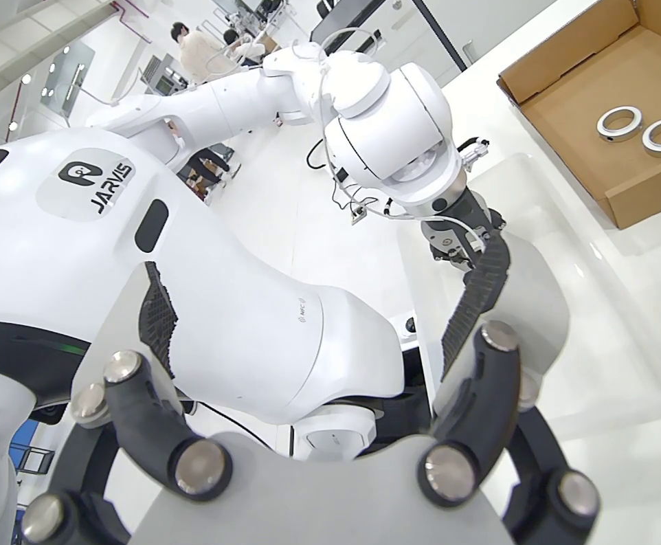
Question: Pick the nearer of the spot at [550, 13] and the spot at [524, 274].
Answer: spot at [524, 274]

Question: Can you tell how far the spot at [99, 86] is from the camera (feet)? Leave out the unit.
Answer: 16.6

Question: Which of the spot at [27, 62] and the spot at [332, 232] is the camera farther from?
Answer: spot at [27, 62]

Question: Q: distance between the spot at [524, 274] and the spot at [550, 13] (feet)? Leave out the unit.
Answer: 2.6

